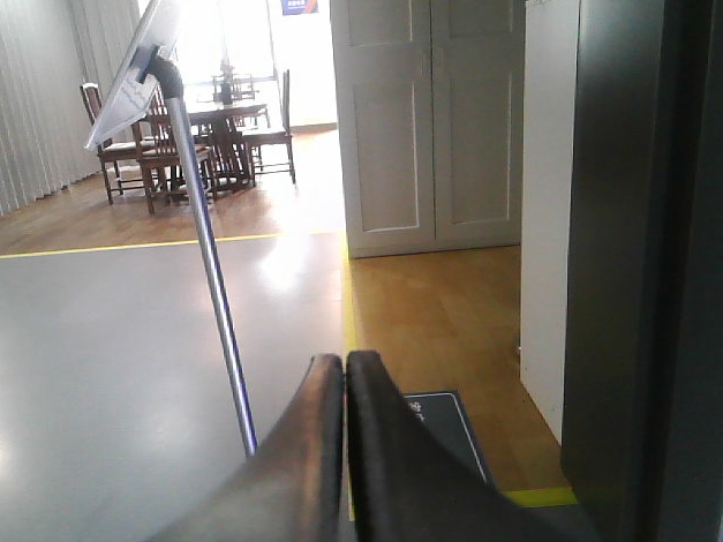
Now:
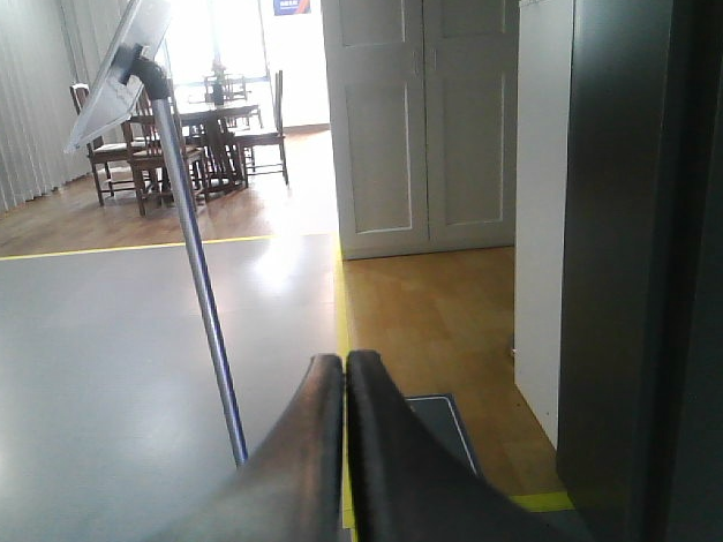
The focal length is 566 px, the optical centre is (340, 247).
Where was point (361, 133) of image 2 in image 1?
[368, 132]
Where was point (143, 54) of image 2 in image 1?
[159, 54]
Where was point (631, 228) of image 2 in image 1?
[635, 225]
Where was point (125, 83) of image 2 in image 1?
[141, 82]
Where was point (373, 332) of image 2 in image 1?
[379, 330]
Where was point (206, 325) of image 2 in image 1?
[219, 322]
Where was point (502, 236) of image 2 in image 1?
[508, 235]
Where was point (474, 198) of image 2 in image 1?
[481, 197]
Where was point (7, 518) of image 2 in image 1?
[20, 509]
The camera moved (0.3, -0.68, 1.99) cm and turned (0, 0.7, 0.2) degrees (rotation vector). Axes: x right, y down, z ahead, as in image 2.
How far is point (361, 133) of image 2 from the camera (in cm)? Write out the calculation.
Match in image 1: (368, 132)
Lens distortion: small
Without the rotation = (368, 132) rotated by (0, -0.7, -0.2) degrees = (361, 132)
Shift in y = 132 − 133 = -1 px, too small to triangulate
Depth ≈ 286.7 cm
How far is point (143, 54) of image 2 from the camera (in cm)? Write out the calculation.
Match in image 1: (159, 54)
Lens distortion: small
Without the rotation = (159, 54) rotated by (0, -0.7, -0.2) degrees = (151, 54)
Shift in x = 151 − 143 = 8 px, too small to triangulate
Depth ≈ 74.9 cm
